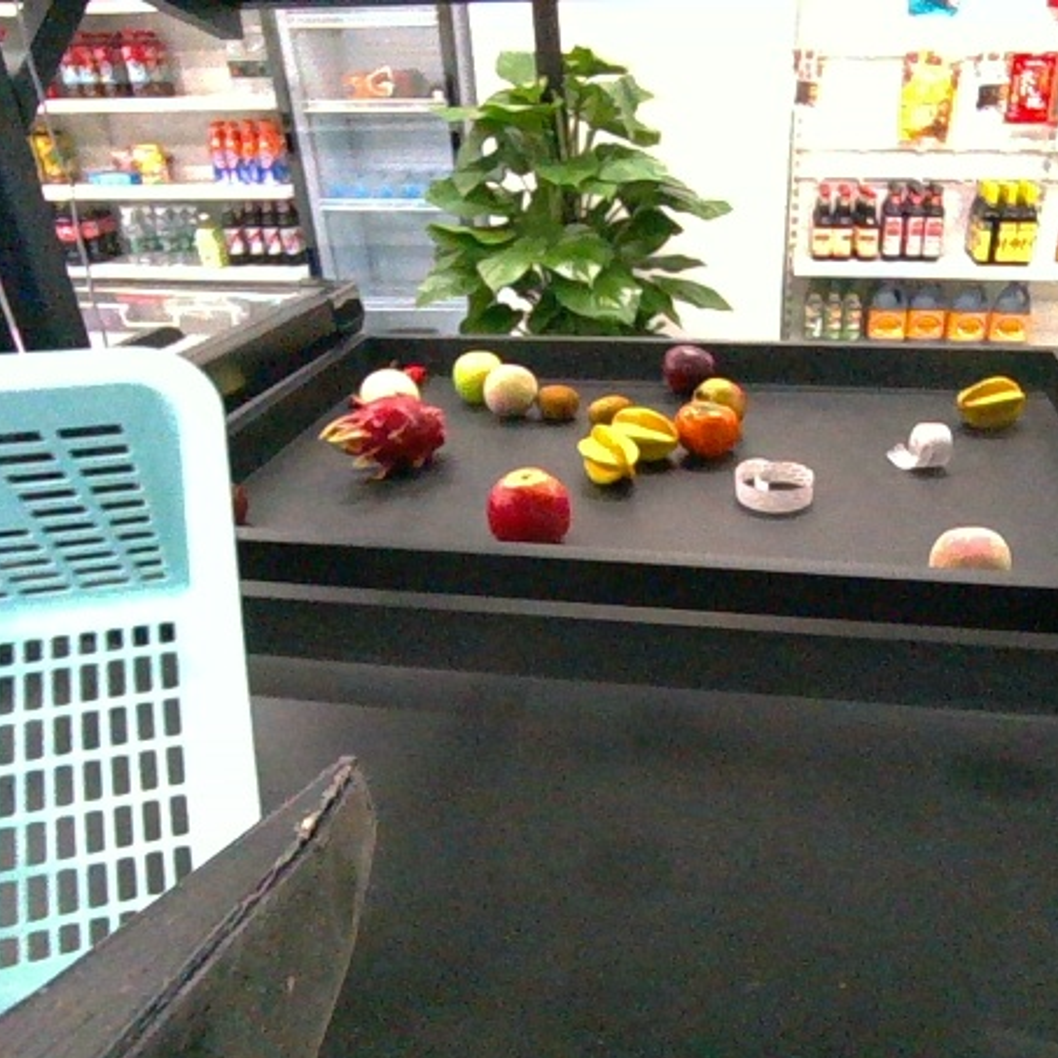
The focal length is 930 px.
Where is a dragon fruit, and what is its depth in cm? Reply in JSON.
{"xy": [386, 433], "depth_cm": 120.8}
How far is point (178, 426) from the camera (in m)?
0.378
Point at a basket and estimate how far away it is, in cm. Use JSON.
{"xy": [71, 680], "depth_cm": 46.1}
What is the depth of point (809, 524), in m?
1.100
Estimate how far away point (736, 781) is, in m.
0.725
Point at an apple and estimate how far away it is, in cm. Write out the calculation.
Location: (531, 503)
Edge pixels: (486, 505), (571, 505)
Size in pixels = 571 - 486 = 85 px
True size: about 9.4 cm
Distance from the camera = focal length * true size / size in pixels = 930 * 9.4 / 85 = 102.8 cm
